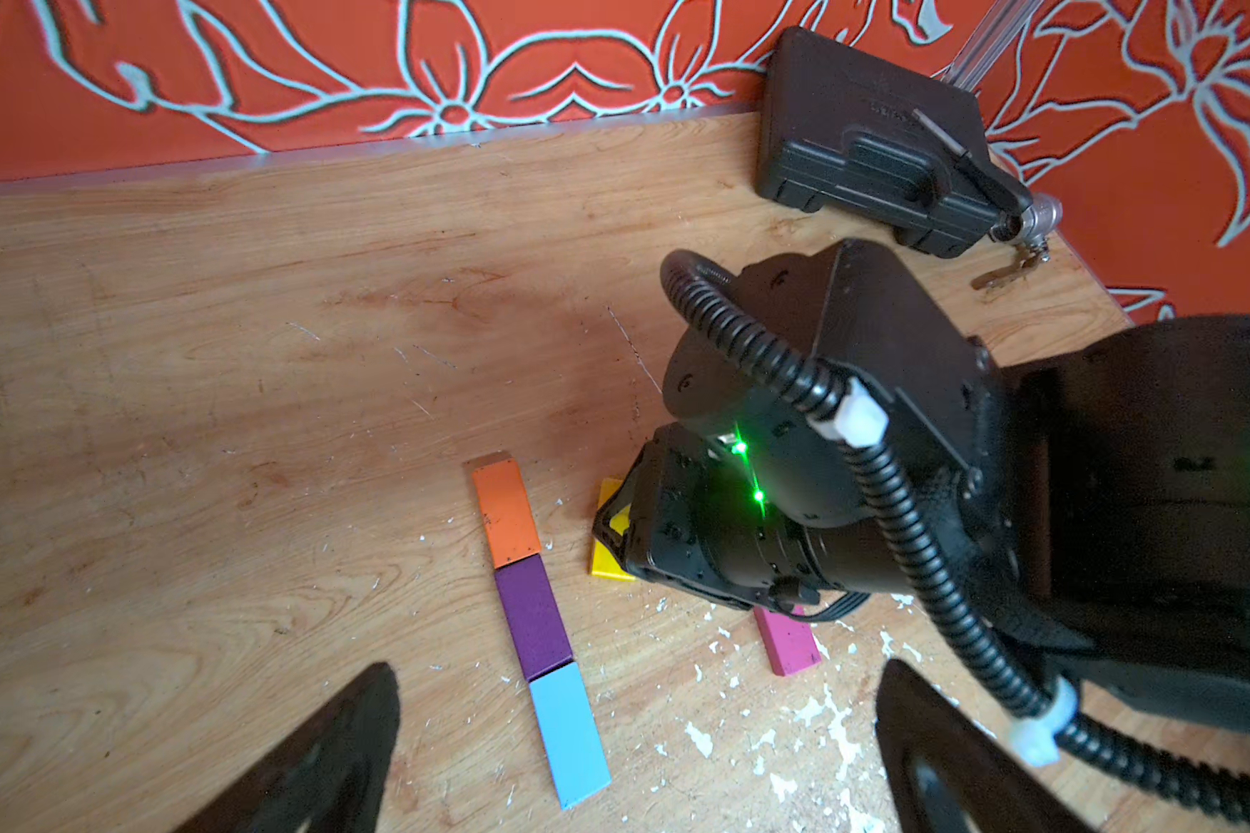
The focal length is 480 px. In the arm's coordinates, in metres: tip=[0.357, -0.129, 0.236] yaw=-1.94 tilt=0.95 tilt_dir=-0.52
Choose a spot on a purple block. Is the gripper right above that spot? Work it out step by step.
Purple block: pixel (534, 619)
Where the gripper would land: (565, 677)
Error right in the picture ≈ -0.021 m
Error up in the picture ≈ 0.028 m
Picture right, in the arm's axes = (cos(yaw), sin(yaw)) = (cos(-1.94), sin(-1.94)) = (-0.361, -0.933)
Picture up, in the arm's axes = (-sin(yaw), cos(yaw)) = (0.933, -0.361)
Move = error right × picture right + error up × picture up = -0.021 × (-0.361, -0.933) + 0.028 × (0.933, -0.361) = (0.034, 0.009) m
Goal = tip + move = (0.357, -0.129) + (0.034, 0.009) = (0.391, -0.120) m
Distance to move = √(0.034² + 0.009²) = 0.035 m
Lined up (within 0.02 m)? 0.035 ≥ 0.02, so no
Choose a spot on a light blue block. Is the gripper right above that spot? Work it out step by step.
Light blue block: pixel (571, 733)
Where the gripper would land: (565, 677)
Error right in the picture ≈ 0.004 m
Error up in the picture ≈ -0.025 m
Picture right, in the arm's axes = (cos(yaw), sin(yaw)) = (cos(-1.94), sin(-1.94)) = (-0.361, -0.933)
Picture up, in the arm's axes = (-sin(yaw), cos(yaw)) = (0.933, -0.361)
Move = error right × picture right + error up × picture up = 0.004 × (-0.361, -0.933) + (-0.025) × (0.933, -0.361) = (-0.025, 0.005) m
Goal = tip + move = (0.357, -0.129) + (-0.025, 0.005) = (0.332, -0.124) m
Distance to move = √((-0.025)² + 0.005²) = 0.025 m
Lined up (within 0.02 m)? 0.025 ≥ 0.02, so no
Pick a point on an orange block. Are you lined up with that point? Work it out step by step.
Orange block: pixel (506, 519)
Where the gripper would land: (565, 677)
Error right in the picture ≈ -0.042 m
Error up in the picture ≈ 0.083 m
Picture right, in the arm's axes = (cos(yaw), sin(yaw)) = (cos(-1.94), sin(-1.94)) = (-0.361, -0.933)
Picture up, in the arm's axes = (-sin(yaw), cos(yaw)) = (0.933, -0.361)
Move = error right × picture right + error up × picture up = -0.042 × (-0.361, -0.933) + 0.083 × (0.933, -0.361) = (0.093, 0.009) m
Goal = tip + move = (0.357, -0.129) + (0.093, 0.009) = (0.450, -0.120) m
Distance to move = √(0.093² + 0.009²) = 0.093 m
Lined up (within 0.02 m)? 0.093 ≥ 0.02, so no
